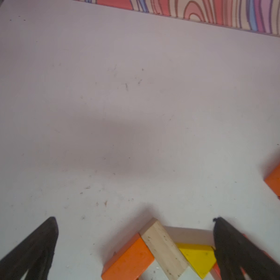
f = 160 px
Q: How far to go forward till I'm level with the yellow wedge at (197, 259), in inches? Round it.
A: 2 inches
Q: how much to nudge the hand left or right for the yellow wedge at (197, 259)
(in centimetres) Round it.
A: Right by 8 centimetres
